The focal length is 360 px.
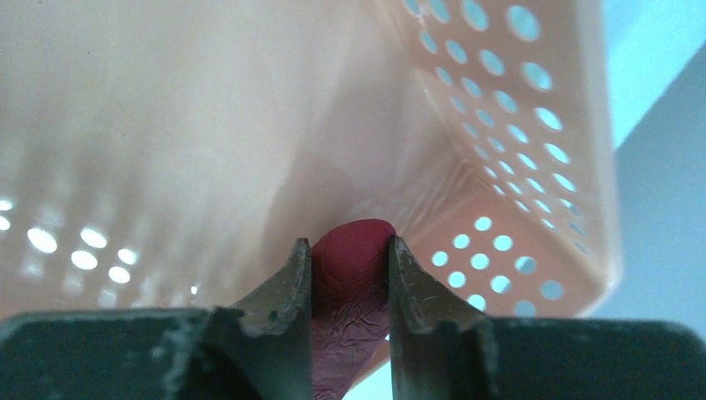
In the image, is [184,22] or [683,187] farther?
[683,187]

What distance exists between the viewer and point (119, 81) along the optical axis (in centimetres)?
11.1

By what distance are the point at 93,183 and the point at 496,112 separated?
0.464ft

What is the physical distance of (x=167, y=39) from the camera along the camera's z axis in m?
0.110

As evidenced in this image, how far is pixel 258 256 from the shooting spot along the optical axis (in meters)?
0.171

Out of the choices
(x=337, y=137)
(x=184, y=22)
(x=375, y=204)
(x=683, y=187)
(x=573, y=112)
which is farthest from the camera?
(x=683, y=187)

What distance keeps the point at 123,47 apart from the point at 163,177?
0.046 meters

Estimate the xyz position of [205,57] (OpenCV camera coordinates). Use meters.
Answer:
(-0.049, -0.047, 0.116)

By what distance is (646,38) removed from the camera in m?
0.194

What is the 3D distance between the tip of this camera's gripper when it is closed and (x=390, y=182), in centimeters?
4.1

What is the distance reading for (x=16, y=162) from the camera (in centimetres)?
11.3

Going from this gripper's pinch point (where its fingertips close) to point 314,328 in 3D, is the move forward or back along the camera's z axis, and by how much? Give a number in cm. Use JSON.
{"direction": "back", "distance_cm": 2.1}

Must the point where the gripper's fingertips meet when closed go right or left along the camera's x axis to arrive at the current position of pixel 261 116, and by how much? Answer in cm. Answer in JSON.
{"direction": "left", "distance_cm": 3.5}

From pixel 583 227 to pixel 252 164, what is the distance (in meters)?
0.127

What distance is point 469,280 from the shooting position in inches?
7.04

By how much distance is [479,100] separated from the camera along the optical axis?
0.401 ft

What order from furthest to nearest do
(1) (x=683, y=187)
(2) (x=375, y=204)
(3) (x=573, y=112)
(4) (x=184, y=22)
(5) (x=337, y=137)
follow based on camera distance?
(1) (x=683, y=187), (2) (x=375, y=204), (5) (x=337, y=137), (4) (x=184, y=22), (3) (x=573, y=112)

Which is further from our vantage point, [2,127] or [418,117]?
[418,117]

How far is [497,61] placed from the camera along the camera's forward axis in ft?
0.321

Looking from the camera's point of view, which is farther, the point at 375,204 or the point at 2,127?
the point at 375,204

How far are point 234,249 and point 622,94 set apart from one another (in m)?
0.236

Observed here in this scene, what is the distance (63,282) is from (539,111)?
0.605ft

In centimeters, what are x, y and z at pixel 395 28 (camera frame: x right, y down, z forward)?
(1.4, -6.4, 13.2)

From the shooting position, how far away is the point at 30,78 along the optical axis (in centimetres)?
10.3

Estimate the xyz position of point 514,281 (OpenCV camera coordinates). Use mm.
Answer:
(74, 37, 167)

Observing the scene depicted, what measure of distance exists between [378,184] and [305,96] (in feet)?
0.189

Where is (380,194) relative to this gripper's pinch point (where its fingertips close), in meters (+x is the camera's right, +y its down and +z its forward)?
(0.012, -0.021, 0.028)
